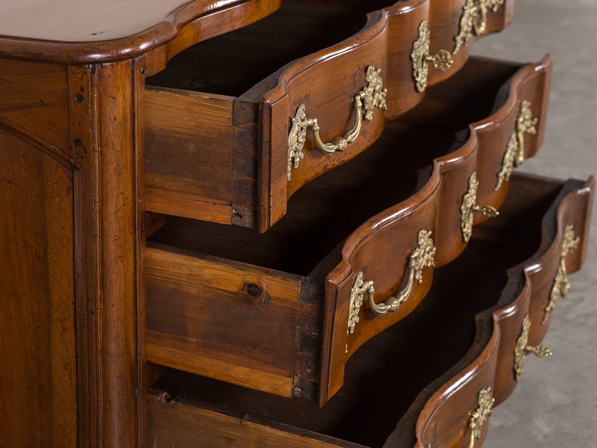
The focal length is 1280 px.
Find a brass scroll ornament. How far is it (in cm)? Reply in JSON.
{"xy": [403, 295], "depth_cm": 213.7}
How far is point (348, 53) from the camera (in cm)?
202.7
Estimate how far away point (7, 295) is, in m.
2.018
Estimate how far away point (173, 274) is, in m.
1.986
